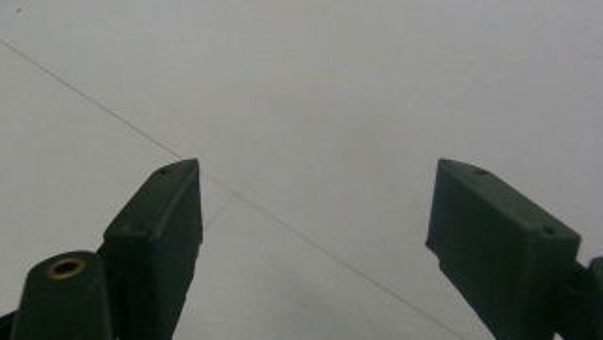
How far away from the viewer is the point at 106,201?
0.573ft

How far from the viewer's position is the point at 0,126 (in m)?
0.20

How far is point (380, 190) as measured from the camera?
18.0 cm

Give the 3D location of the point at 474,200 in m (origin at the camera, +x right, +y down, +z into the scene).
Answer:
(0.035, 0.006, 0.085)

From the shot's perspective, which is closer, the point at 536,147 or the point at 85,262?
the point at 85,262

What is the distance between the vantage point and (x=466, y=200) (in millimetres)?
87

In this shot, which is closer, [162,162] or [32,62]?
[162,162]

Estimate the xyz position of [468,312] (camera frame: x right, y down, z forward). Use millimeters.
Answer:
(60, 52, 152)

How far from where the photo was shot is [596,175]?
0.18 m

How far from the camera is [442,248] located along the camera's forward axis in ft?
0.32

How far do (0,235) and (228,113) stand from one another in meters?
0.11

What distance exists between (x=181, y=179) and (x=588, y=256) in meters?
0.16

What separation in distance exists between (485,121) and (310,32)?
0.11 metres

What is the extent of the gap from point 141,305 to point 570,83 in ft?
0.76

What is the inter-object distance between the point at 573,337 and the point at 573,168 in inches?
5.74

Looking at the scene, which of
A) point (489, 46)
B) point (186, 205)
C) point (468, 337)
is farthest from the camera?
point (489, 46)

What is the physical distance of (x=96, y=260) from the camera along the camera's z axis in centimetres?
6.6

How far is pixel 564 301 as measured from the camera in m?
0.07

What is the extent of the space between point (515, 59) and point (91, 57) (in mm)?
236

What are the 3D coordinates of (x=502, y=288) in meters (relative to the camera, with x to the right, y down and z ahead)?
(0.036, 0.022, 0.076)

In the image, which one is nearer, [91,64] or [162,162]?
[162,162]

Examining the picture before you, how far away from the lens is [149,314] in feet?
0.23

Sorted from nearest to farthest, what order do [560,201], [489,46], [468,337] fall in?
[468,337] < [560,201] < [489,46]
